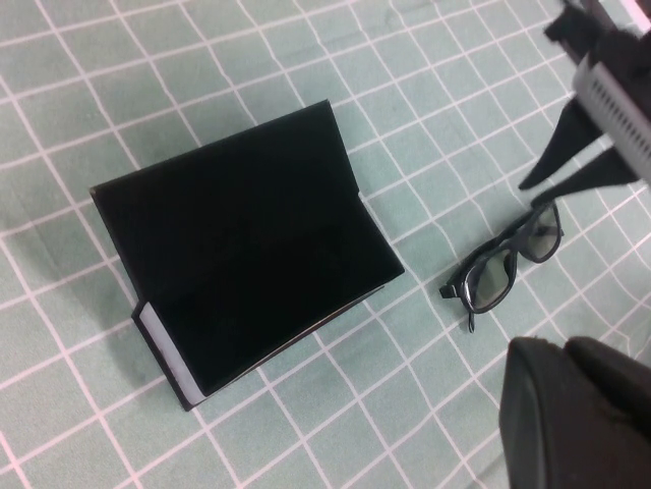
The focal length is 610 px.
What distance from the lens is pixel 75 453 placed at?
0.341 m

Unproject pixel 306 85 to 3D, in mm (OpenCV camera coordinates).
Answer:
(-12, -132, 484)

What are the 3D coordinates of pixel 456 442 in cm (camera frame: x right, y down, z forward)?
(9.5, 13.4, 43.6)

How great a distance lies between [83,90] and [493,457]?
0.382m

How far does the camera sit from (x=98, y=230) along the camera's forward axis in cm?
38.7

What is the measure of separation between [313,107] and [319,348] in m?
0.165

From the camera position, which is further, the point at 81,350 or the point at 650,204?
the point at 650,204

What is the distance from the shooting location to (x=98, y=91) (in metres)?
0.417

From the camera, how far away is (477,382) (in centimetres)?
45.8

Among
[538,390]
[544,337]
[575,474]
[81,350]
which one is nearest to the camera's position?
[575,474]

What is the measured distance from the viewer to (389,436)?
1.373ft

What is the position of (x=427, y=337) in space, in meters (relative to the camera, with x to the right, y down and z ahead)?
(0.078, 0.062, 0.454)

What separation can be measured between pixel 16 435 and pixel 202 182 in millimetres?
172

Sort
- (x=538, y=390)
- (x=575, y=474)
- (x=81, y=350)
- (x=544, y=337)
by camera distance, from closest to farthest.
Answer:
(x=575, y=474) < (x=538, y=390) < (x=81, y=350) < (x=544, y=337)

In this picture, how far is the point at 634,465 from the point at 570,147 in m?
0.338

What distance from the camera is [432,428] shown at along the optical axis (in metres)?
0.433

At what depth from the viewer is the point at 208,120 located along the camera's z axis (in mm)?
442

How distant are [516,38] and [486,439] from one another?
0.377m

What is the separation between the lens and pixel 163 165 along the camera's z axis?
36.8cm

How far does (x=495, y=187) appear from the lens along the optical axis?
20.68 inches

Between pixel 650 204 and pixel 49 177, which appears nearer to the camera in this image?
pixel 49 177

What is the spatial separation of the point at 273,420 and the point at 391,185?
0.668ft
